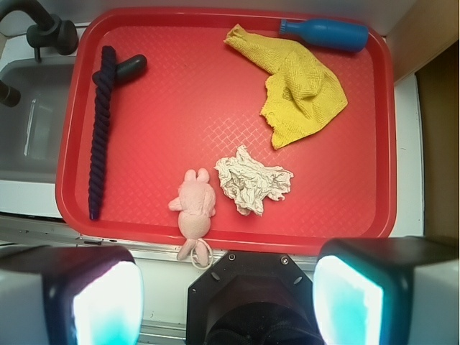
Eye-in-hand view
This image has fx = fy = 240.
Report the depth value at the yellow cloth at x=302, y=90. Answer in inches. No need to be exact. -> 11 inches
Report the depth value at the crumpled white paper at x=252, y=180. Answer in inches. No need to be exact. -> 10 inches
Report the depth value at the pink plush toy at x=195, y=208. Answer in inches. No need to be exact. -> 10 inches
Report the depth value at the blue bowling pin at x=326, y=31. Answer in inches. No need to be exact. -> 11 inches
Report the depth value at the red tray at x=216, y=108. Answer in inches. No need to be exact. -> 12 inches
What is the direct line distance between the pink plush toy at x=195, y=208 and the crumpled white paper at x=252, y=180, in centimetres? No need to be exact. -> 7 centimetres
